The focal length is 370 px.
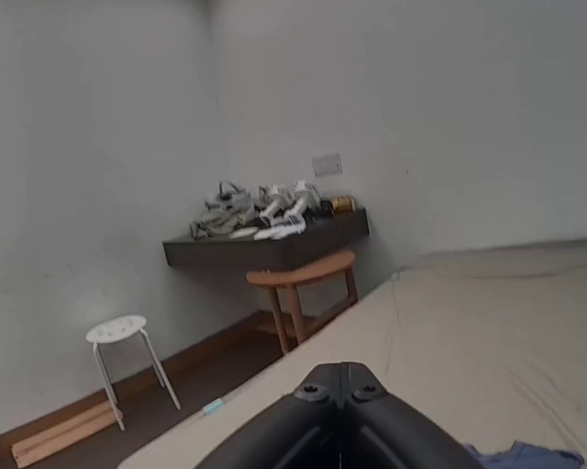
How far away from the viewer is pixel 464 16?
123.8 centimetres

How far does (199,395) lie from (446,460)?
75.27 inches

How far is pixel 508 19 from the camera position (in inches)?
44.28

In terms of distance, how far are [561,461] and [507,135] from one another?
4.138ft

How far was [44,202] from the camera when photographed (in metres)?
1.516

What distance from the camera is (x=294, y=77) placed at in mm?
1874

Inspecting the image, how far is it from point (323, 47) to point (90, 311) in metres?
1.787

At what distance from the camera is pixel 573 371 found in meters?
0.533

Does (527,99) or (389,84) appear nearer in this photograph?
(527,99)

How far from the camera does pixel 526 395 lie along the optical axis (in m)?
0.533

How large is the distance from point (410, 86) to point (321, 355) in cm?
121.1

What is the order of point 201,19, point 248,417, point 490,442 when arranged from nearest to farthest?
point 490,442 < point 248,417 < point 201,19

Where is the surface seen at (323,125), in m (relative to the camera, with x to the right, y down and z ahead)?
(0.147, -0.564, 1.835)

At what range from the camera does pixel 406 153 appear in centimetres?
157.8

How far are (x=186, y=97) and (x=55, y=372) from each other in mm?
1706

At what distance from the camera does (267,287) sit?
1.336 meters

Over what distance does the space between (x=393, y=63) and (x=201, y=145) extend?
49.57 inches

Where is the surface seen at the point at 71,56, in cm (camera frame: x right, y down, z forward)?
(-121.0, -90.3, 157.9)

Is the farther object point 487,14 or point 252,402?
point 487,14

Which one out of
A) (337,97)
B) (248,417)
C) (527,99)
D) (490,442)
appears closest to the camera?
(490,442)

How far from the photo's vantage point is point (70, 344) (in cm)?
156.5

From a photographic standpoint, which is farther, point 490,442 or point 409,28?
point 409,28

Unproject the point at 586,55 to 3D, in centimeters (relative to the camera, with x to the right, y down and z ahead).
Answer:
(109.4, -67.0, 96.5)
